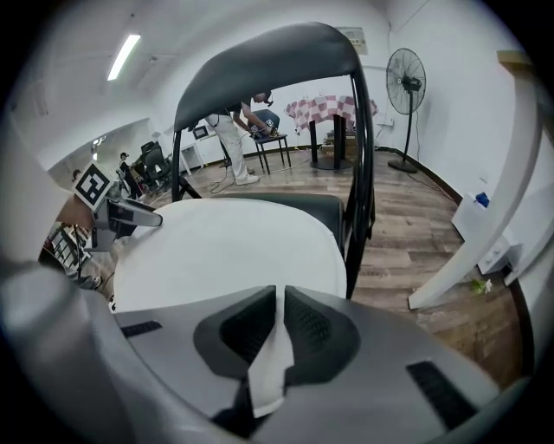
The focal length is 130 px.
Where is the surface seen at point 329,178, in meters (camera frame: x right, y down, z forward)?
(0.493, -0.440, 1.211)

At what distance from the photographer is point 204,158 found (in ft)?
10.18

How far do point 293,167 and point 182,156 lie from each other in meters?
2.93

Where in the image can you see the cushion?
(226, 246)

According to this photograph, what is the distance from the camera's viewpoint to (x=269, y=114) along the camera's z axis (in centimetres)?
149.1

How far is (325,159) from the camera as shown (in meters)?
1.63

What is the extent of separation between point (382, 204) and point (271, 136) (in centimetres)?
136.1

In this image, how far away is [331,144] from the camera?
72.74 inches

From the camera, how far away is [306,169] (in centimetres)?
148.2

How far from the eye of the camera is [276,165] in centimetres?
183.5

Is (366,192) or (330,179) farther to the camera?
(330,179)

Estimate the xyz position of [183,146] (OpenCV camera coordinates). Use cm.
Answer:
(-274.1, -220.1, 295.5)

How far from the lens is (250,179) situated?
1.44 m

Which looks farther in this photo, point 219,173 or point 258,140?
point 219,173

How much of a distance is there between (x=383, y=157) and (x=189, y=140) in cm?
439.6

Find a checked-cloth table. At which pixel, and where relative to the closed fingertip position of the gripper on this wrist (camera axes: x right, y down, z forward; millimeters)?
(333, 114), offset (437, -916, 713)

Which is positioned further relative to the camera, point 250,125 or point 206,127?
point 206,127

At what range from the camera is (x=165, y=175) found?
2375 millimetres

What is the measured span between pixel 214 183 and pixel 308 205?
193.1 centimetres

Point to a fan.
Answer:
(407, 69)
